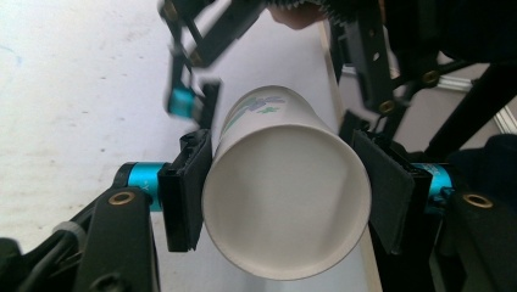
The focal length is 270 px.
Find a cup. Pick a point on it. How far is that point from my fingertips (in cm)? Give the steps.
Where the fingertips would meet: pixel (281, 163), depth ≈ 11.4 cm
Cup: pixel (285, 191), depth ≈ 8.2 cm
Forward = object depth − fingertip depth = 8.2 − 11.4 = -3.2 cm
Right of the fingertips ≈ -0.1 cm
Down from the fingertips ≈ 0.7 cm
Straight-line distance = √(forward² + right² + down²) = √((-3.2)² + (-0.1)² + 0.7²) = 3.3 cm
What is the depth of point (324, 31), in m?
0.33
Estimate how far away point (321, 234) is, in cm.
8.4
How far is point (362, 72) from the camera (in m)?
0.12
